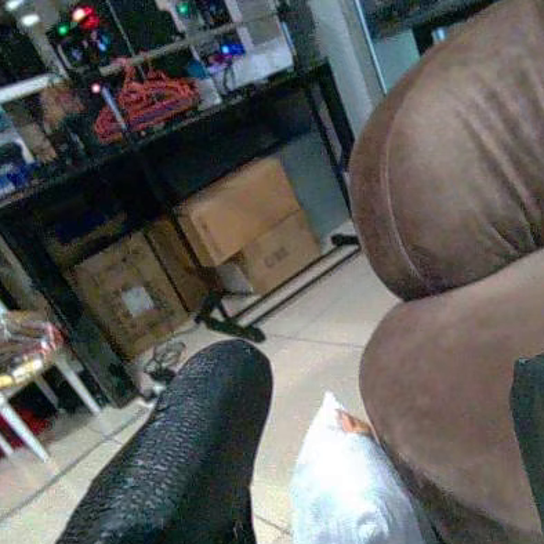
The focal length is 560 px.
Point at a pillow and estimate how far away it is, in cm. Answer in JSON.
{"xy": [359, 525], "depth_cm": 50.6}
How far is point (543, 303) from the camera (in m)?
0.630
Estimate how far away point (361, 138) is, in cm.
81.0
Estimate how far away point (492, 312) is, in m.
0.658
